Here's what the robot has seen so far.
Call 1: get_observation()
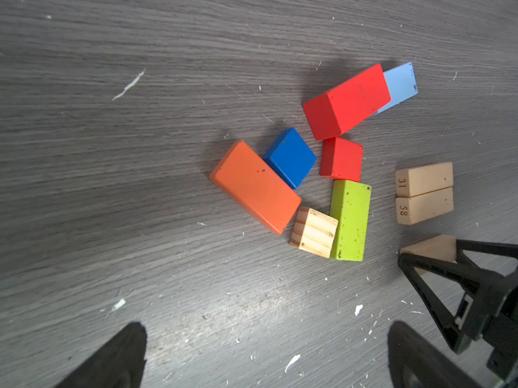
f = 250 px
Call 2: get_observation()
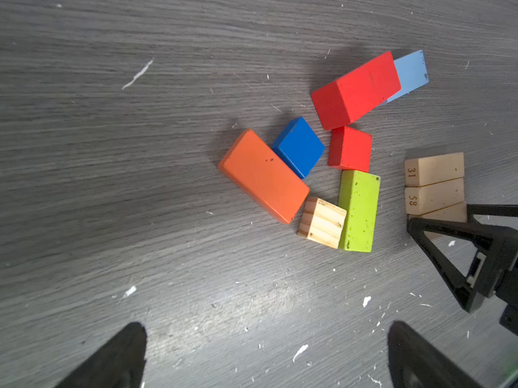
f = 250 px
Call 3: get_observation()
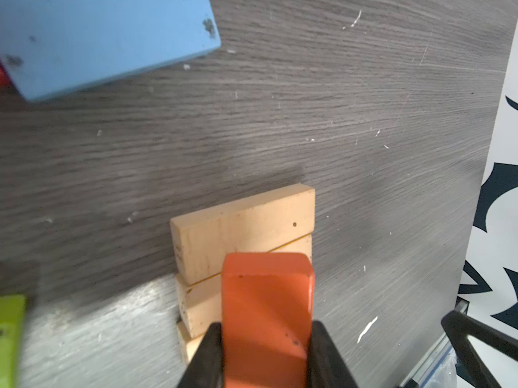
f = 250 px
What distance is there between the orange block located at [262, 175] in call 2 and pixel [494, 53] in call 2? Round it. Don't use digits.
fourteen inches
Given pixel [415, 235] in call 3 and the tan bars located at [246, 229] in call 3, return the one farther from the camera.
pixel [415, 235] in call 3
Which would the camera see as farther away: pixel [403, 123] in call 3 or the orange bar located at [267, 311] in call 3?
pixel [403, 123] in call 3
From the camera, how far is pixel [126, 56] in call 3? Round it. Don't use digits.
three inches
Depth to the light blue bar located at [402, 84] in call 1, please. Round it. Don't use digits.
nine inches
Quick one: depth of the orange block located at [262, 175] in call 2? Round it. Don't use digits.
six inches
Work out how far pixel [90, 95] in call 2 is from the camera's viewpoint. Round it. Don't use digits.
five inches
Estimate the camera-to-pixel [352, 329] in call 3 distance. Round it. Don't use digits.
nine inches
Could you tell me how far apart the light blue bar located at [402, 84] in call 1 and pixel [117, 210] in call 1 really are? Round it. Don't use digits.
ten inches
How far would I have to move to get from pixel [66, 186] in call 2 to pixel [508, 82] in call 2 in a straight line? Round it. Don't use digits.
nineteen inches
